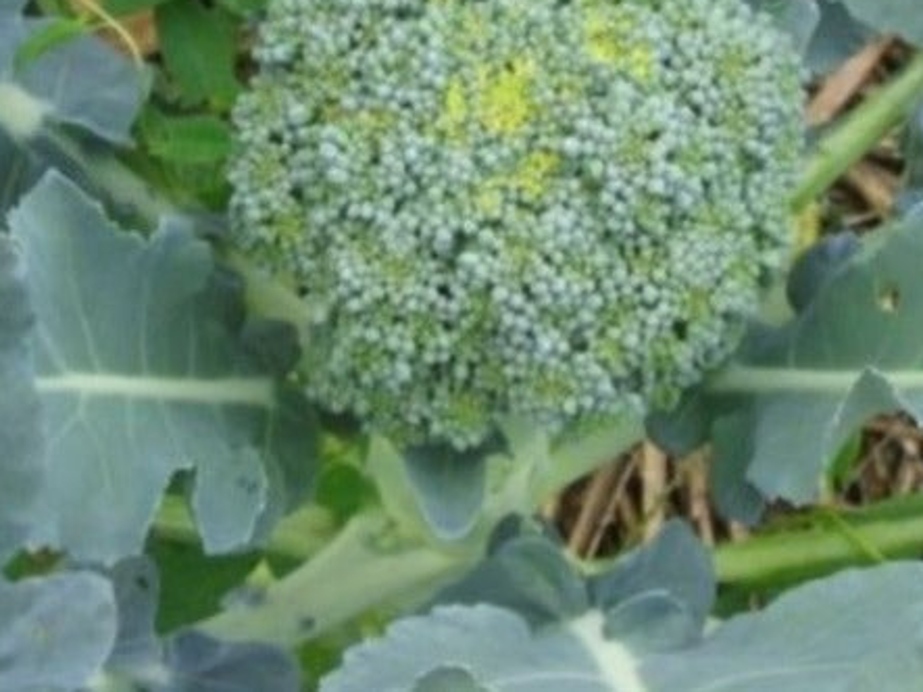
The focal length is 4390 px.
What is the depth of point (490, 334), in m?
1.11
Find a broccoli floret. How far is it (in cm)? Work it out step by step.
Position in the image: (515, 167)
Edges: (244, 238), (799, 92)
Apparent size = √((799 − 244)² + (238 − 92)²) = 574 px
True size ≈ 14.5 cm
Depth = focal length × true size ÷ apparent size = 4390 × 14.5 ÷ 574 = 110.9 cm
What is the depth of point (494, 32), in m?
1.11
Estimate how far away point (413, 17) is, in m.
1.12
